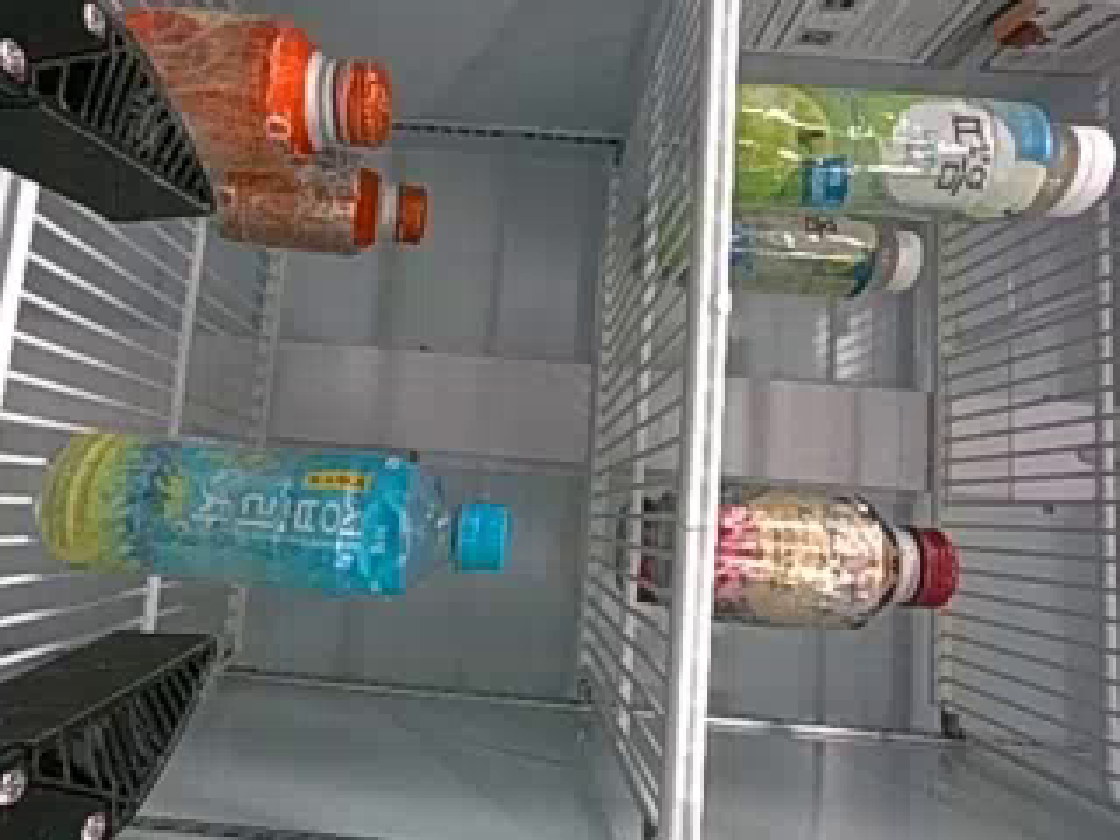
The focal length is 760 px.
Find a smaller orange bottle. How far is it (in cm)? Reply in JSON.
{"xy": [323, 211], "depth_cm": 46.5}
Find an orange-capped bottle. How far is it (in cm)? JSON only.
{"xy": [278, 103], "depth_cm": 33.8}
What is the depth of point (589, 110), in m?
0.60
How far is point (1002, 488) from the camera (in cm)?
59.4
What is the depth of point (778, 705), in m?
0.61
